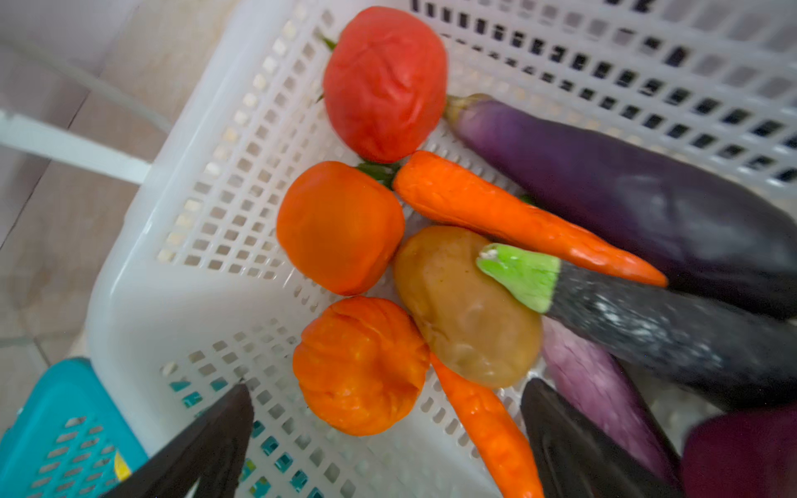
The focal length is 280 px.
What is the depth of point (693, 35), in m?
0.103
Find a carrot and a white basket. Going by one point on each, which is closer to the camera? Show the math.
Carrot: pixel (496, 436), depth ≈ 14.5 cm
White basket: pixel (676, 75), depth ≈ 11.5 cm
Compare the depths: 11.5 < 14.5
Answer: white basket
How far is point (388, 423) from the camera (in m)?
0.138
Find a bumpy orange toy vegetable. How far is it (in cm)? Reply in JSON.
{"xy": [361, 357], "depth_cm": 12.9}
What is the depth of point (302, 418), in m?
0.153
